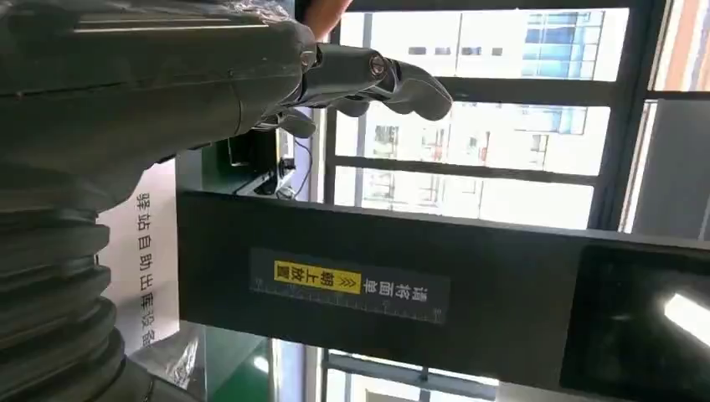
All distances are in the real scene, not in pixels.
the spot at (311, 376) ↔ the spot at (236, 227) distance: 136.6 in
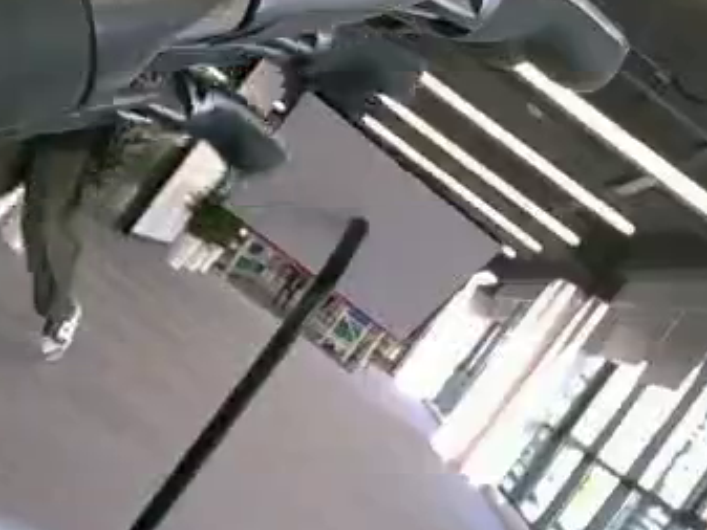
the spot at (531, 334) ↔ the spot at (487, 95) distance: 28.1 in
